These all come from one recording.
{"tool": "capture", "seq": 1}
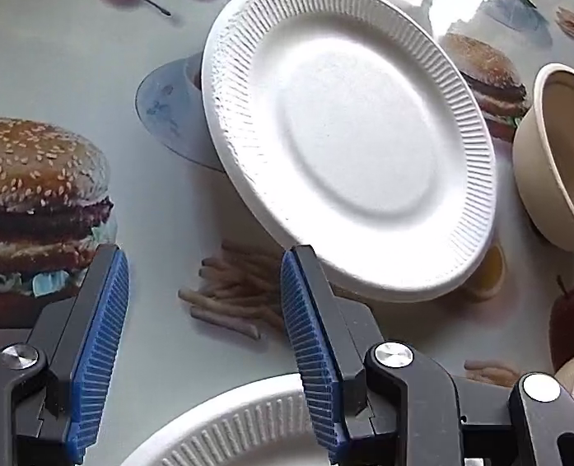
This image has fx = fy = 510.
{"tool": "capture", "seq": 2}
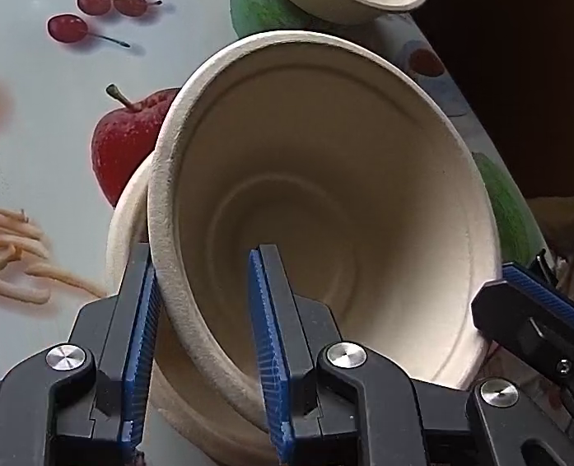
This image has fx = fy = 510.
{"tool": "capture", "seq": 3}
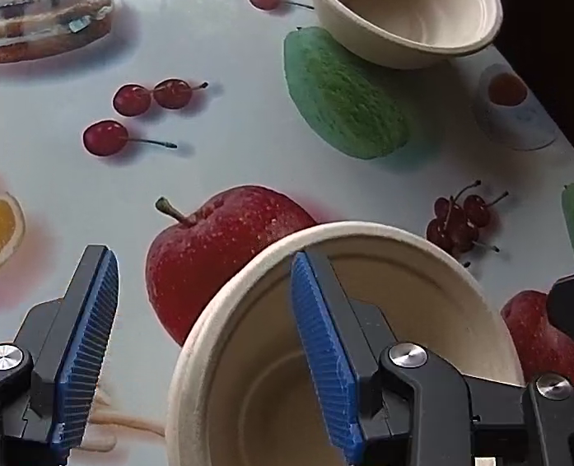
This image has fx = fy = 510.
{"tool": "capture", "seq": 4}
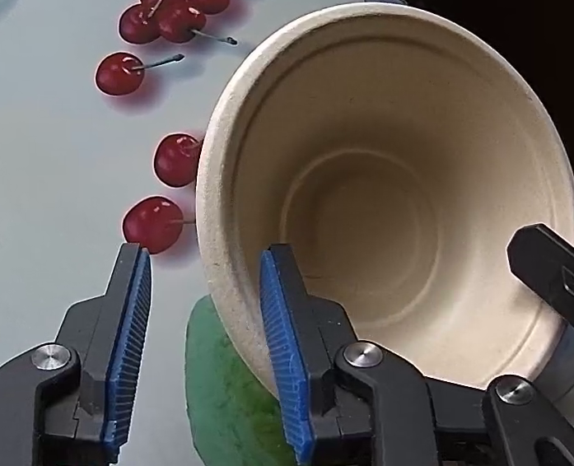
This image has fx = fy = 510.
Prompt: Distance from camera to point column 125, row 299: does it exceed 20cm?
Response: Nope

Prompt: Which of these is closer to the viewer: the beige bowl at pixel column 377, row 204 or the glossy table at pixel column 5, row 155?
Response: The glossy table

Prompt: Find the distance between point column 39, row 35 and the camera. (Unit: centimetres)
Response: Around 16.2cm

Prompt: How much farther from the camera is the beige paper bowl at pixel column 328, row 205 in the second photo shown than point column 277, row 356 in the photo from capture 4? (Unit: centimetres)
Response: 10.0cm

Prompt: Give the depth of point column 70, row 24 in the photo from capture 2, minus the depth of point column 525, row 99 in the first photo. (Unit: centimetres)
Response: -12.9cm

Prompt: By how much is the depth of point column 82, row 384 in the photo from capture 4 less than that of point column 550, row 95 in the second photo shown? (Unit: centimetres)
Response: 80.6cm

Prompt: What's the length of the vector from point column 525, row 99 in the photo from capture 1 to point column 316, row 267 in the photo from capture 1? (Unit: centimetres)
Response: Around 30.4cm

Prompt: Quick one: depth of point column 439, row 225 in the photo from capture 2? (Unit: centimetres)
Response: Around 18.7cm

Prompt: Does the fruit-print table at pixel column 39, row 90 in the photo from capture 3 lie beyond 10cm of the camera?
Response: Yep

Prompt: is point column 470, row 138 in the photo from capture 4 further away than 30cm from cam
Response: Nope

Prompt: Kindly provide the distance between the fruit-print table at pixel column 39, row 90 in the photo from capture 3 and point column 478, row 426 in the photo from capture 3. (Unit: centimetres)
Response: Around 22.1cm

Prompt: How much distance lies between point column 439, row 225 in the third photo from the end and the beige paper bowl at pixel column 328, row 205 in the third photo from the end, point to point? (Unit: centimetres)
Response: Around 4.4cm

